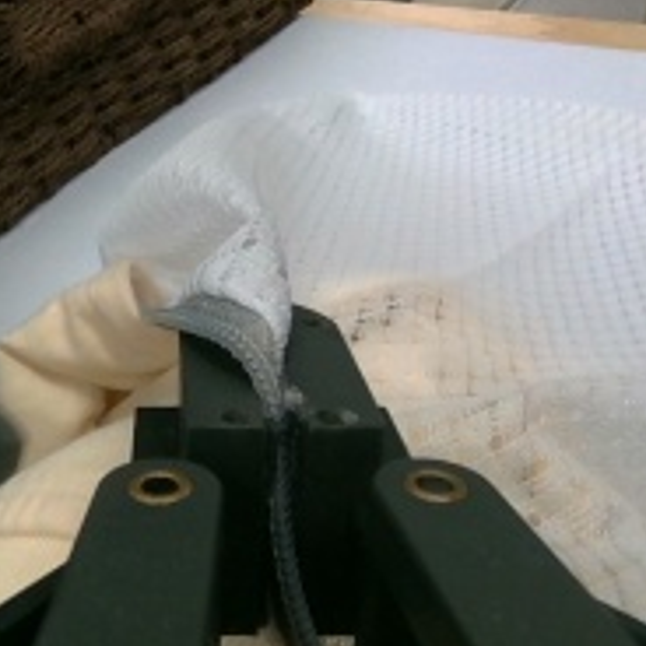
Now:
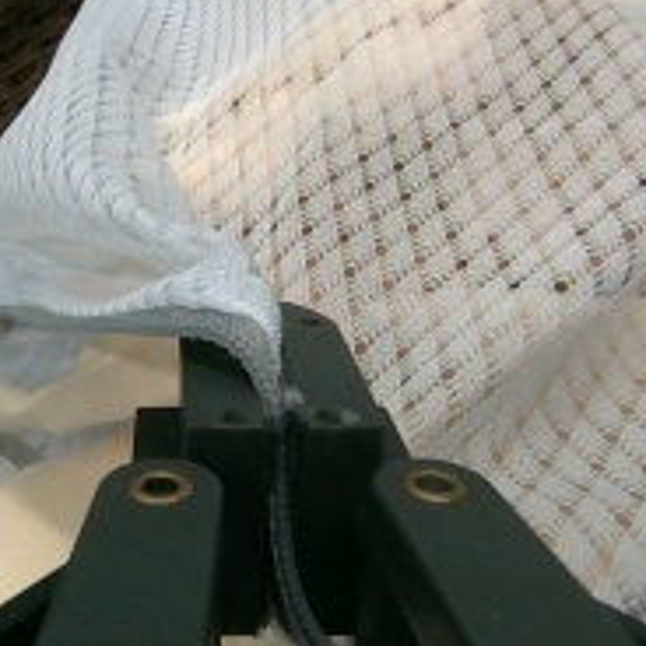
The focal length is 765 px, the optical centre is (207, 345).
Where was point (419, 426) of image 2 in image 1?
hidden
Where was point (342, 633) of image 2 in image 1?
on the gripper
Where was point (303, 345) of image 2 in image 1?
on the gripper
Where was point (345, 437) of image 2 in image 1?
on the gripper
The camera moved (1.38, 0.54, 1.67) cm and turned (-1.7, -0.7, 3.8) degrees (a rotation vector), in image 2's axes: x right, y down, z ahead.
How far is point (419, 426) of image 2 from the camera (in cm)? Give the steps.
Same point in image 1: hidden, so can't triangulate
Depth by eye ≈ 12.7 cm
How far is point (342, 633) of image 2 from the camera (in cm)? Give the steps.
Same point in image 1: it moves with the camera, so can't triangulate
Depth by eye ≈ 8.3 cm
